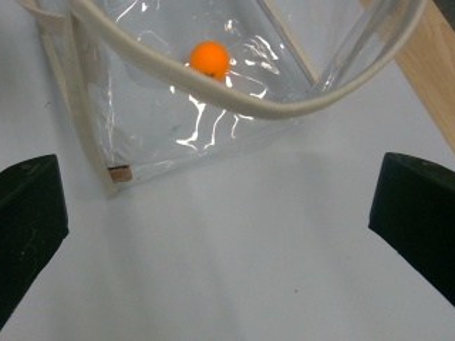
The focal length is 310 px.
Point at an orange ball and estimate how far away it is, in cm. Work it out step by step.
Position in the image: (209, 57)
Endpoints: (194, 49), (228, 67)
Apparent span = √((228 - 194)² + (67 - 49)²) = 38 px
Actual span ≈ 3.8 cm
Depth = focal length · actual span / apparent span = 310 · 3.8 / 38 = 31.0 cm
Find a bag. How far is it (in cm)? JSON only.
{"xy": [159, 115], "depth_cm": 32.0}
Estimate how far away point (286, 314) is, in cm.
27.6
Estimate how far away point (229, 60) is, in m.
0.333
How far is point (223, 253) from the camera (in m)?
0.289
